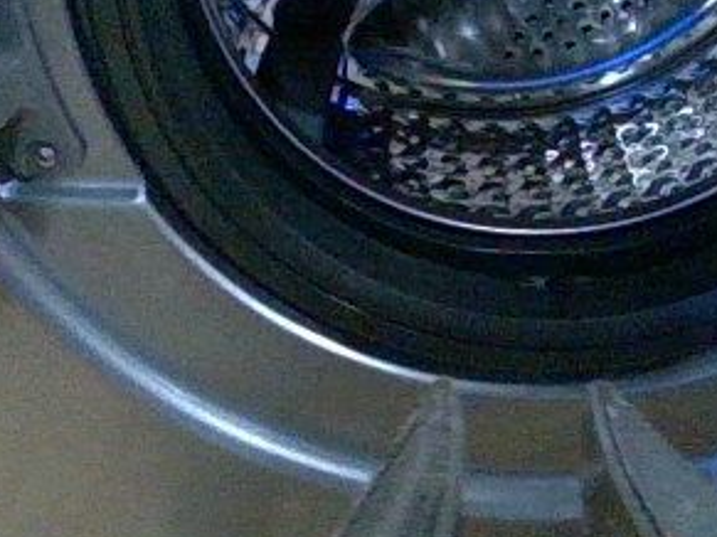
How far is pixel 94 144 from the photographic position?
0.407 m

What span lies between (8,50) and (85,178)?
0.064m

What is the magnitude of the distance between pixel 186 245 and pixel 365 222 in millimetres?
102

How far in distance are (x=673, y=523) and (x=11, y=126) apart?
36.9cm

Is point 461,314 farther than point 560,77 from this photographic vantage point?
No

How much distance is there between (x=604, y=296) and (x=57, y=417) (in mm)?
274

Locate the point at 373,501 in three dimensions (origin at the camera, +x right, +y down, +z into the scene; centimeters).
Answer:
(0.1, 1.8, 7.8)

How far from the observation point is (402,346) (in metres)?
0.468

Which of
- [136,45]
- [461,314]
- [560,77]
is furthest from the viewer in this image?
[560,77]

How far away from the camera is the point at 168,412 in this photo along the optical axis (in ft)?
1.573

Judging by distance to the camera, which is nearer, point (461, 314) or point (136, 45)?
point (136, 45)

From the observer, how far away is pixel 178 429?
0.489 m

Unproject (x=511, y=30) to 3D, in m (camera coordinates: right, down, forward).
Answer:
(0.132, -0.204, 0.831)

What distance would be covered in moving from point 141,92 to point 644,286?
0.853 feet

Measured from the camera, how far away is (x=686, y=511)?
0.075 metres

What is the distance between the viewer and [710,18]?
784 mm

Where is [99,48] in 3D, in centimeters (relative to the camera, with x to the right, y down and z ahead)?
(-10.0, -8.6, 38.5)

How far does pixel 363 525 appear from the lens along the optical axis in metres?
0.076

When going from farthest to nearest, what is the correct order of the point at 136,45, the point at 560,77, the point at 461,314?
the point at 560,77, the point at 461,314, the point at 136,45

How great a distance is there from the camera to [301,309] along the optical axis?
18.13 inches

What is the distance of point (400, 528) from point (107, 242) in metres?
0.374

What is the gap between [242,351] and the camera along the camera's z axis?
46.6 cm
